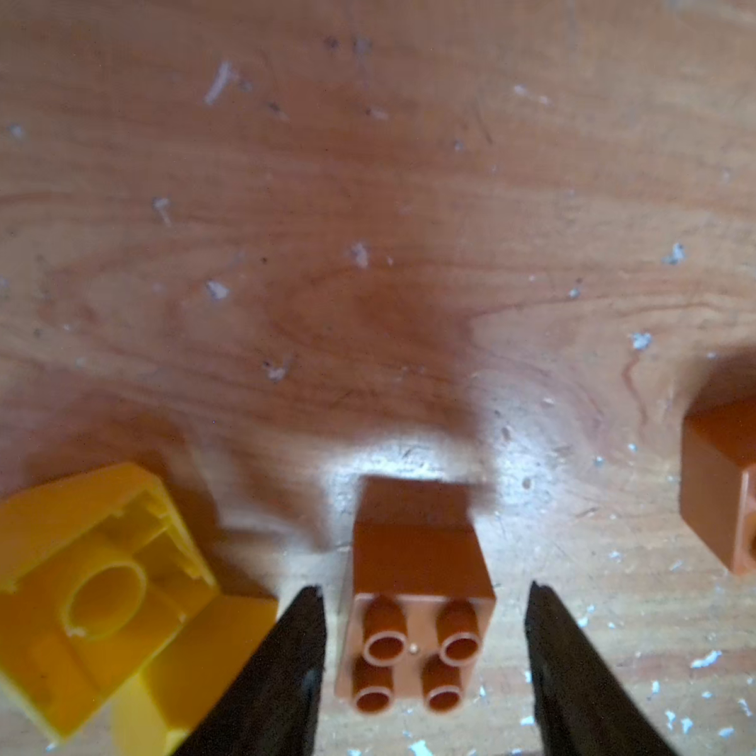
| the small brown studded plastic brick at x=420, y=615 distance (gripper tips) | 0.2 inches |
